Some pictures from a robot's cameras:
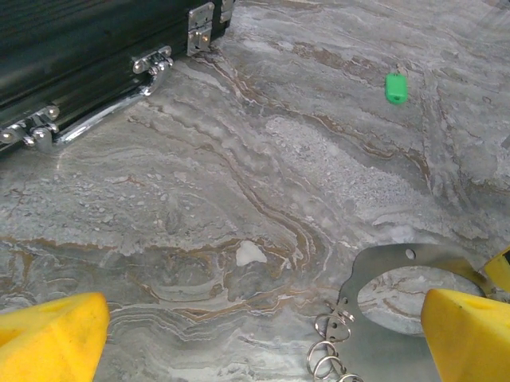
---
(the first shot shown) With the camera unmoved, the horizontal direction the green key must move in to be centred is left.
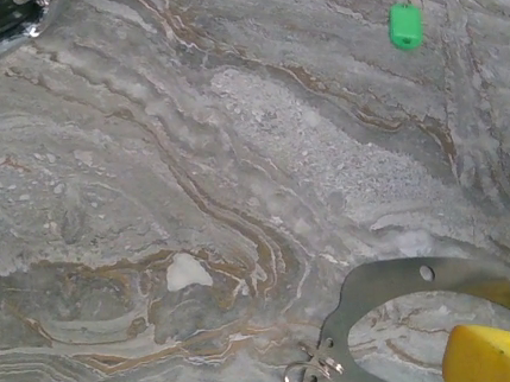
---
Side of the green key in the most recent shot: right.
